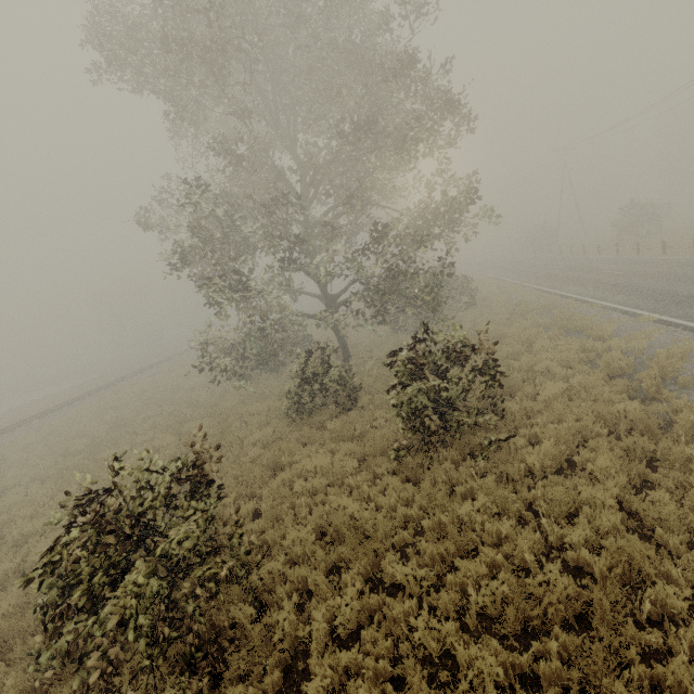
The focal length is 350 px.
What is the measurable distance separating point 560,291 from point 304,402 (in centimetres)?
1744

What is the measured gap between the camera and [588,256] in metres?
30.4

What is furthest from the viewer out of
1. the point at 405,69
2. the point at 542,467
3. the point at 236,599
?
the point at 405,69

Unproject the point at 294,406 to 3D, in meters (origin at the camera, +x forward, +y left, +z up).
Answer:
(12.28, 1.86, -2.09)

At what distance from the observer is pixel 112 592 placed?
4.07m

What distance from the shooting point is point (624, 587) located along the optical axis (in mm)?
4715

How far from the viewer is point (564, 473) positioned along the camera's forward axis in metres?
7.02

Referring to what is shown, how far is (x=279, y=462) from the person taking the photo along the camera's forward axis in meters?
10.2

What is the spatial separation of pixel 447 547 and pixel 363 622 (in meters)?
1.74

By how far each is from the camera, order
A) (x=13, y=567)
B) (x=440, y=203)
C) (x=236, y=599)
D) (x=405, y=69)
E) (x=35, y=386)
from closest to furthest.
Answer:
(x=236, y=599) < (x=13, y=567) < (x=405, y=69) < (x=440, y=203) < (x=35, y=386)

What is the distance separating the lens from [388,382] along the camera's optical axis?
13.9 m

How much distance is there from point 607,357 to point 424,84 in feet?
36.8

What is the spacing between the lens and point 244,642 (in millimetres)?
5199

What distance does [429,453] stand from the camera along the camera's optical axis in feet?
26.5

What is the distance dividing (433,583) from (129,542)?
4.51 meters

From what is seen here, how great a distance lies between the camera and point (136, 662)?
5.08 metres

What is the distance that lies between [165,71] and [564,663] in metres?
17.8

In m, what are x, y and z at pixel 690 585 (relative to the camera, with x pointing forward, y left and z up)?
(4.25, -4.20, -2.92)

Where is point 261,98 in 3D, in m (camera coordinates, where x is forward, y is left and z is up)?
(15.55, 3.82, 11.16)

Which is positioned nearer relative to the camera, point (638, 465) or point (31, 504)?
point (638, 465)

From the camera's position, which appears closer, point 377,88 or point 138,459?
point 138,459

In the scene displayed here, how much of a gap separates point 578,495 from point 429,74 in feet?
44.3

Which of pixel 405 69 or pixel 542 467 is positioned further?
pixel 405 69
